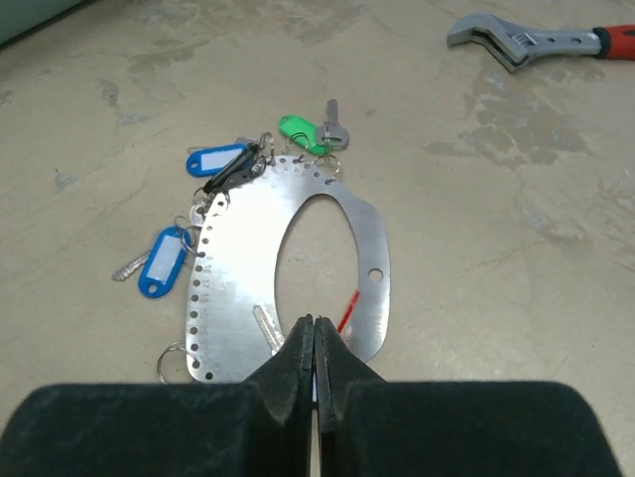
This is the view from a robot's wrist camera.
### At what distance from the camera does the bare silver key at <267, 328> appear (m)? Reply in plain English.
Relative to the camera, the bare silver key at <267, 328> sits at a depth of 0.247 metres.

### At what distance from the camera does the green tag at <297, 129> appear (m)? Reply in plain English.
Relative to the camera, the green tag at <297, 129> sits at a depth of 0.324 metres.

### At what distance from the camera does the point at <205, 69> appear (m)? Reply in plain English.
Relative to the camera, the point at <205, 69> sits at a depth of 0.371 metres.

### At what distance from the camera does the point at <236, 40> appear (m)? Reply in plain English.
Relative to the camera, the point at <236, 40> sits at a depth of 0.391 metres.

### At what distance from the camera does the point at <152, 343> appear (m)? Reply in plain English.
Relative to the camera, the point at <152, 343> sits at a depth of 0.247 metres.

